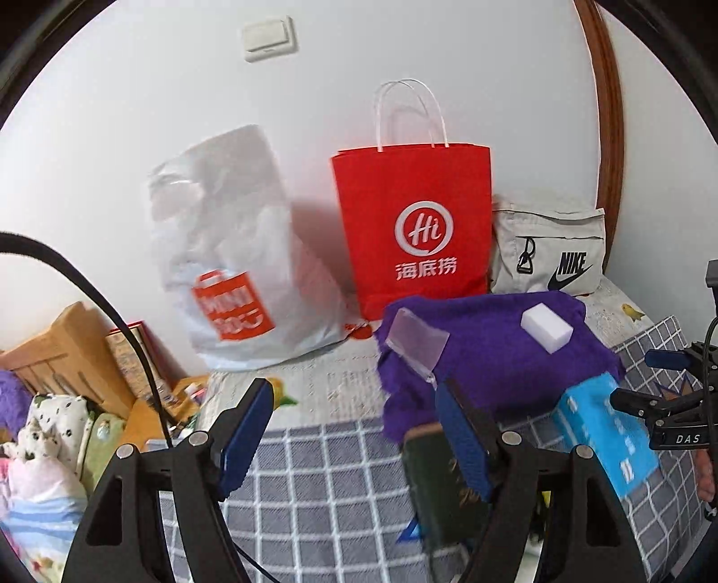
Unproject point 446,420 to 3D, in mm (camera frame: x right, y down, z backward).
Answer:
(36, 42, -98)

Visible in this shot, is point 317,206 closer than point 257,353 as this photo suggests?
No

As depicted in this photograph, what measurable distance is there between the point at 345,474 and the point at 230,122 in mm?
551

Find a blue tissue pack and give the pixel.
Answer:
(606,431)

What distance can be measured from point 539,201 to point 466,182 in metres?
0.205

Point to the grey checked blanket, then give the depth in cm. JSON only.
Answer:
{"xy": [313, 471], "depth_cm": 26.8}

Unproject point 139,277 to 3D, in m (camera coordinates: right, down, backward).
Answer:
(-0.500, -0.080, -0.496)

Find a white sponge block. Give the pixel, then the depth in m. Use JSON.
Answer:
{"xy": [546, 321], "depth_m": 0.356}

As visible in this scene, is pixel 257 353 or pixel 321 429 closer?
pixel 321 429

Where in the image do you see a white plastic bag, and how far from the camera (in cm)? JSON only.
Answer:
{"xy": [233, 250], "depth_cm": 27.8}

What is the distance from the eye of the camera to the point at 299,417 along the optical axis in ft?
1.106

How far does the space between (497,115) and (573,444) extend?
575 millimetres

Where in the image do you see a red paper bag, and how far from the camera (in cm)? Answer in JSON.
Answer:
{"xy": [413, 224], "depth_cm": 37.0}

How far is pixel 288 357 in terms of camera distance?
15.72 inches

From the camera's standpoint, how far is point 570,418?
0.752ft

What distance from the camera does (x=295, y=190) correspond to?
0.450 m

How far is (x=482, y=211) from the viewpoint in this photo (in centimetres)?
36.0

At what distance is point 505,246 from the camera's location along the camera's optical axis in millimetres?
422

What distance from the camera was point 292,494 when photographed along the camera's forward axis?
25.0cm

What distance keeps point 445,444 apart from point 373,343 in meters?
0.226

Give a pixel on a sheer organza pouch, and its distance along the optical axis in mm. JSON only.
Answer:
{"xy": [415, 339], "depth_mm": 389}

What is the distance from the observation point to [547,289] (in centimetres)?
41.7

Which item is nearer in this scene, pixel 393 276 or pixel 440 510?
pixel 440 510
